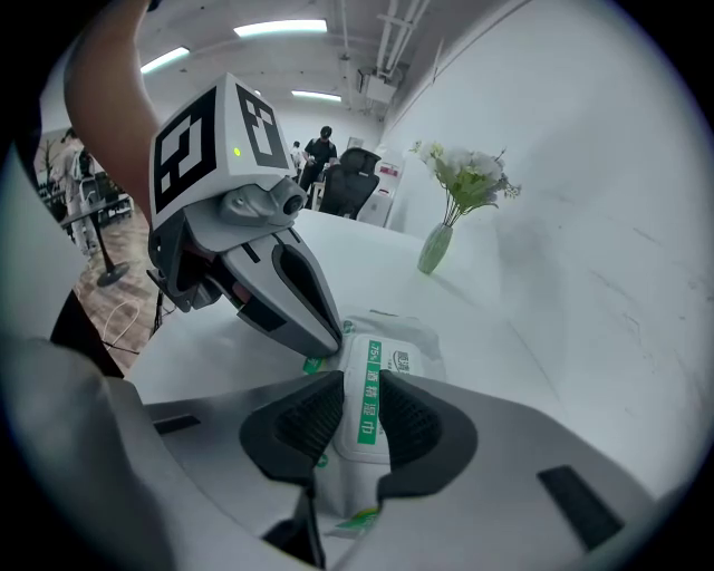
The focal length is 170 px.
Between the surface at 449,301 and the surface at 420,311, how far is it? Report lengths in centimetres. Roughly 11.2 cm in a straight line.
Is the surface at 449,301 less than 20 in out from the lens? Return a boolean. True
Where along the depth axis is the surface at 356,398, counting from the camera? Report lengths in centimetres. That's 10.3 cm.
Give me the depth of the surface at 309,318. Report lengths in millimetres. Maybe 127 mm.
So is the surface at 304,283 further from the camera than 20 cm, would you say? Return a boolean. False
